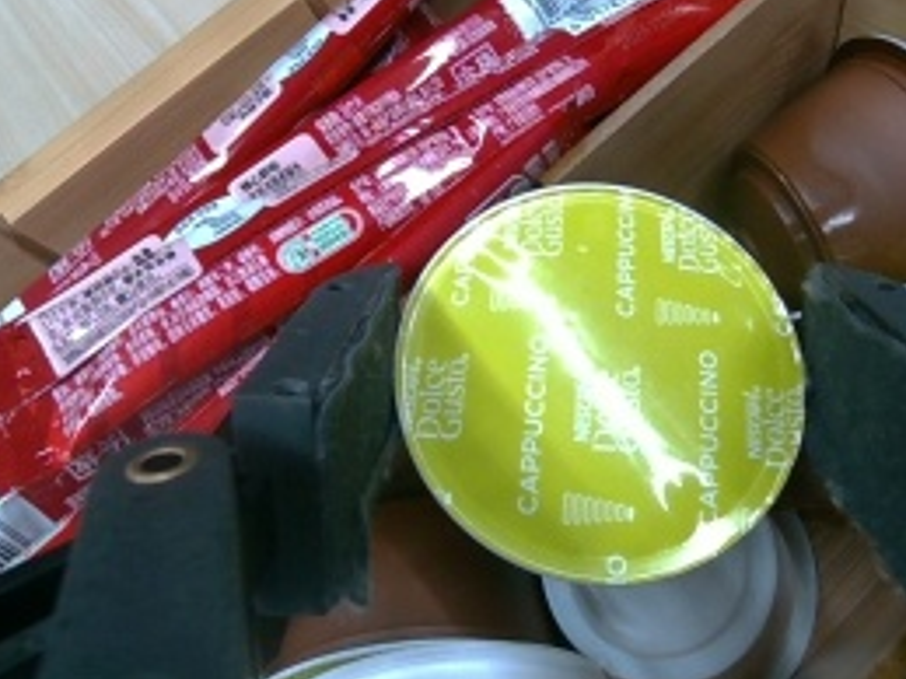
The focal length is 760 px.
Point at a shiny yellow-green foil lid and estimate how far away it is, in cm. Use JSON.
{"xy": [603, 376], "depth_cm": 8.5}
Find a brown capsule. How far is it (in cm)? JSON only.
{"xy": [879, 169], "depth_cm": 12.0}
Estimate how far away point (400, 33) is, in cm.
14.7
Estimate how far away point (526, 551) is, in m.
0.080
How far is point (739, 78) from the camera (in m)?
0.127
